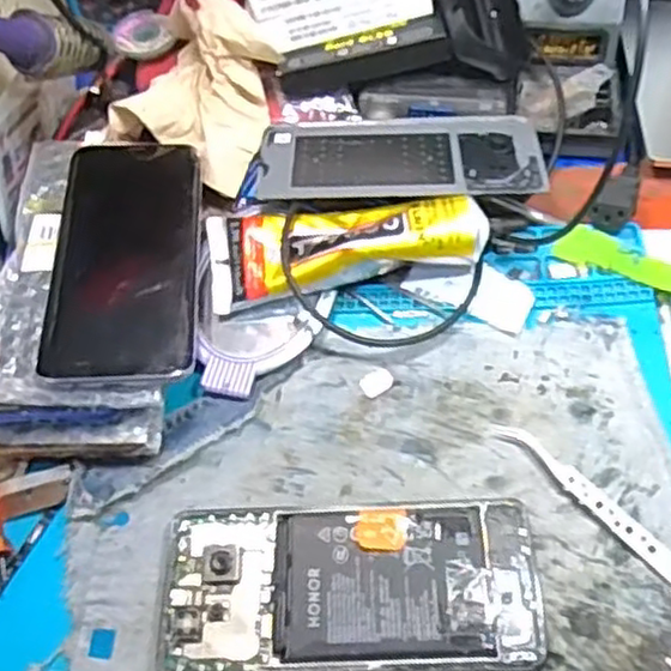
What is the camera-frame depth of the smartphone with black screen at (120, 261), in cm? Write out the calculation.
Edge pixels: (129, 143), (117, 380)
Real size across the line of sight ≈ 12.4 cm
Apparent size = √((129 − 117)² + (380 − 143)²) = 237 px
Focal length ≈ 810 px
Distance = focal length × real size / apparent size = 810 × 12.4 / 237 = 42.4 cm
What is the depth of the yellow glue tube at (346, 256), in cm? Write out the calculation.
Edge pixels: (210, 266), (485, 244)
Real size across the line of sight ≈ 14.7 cm
Apparent size = √((485 − 210)² + (266 − 244)²) = 276 px
Distance = focal length × real size / apparent size = 810 × 14.7 / 276 = 43.1 cm
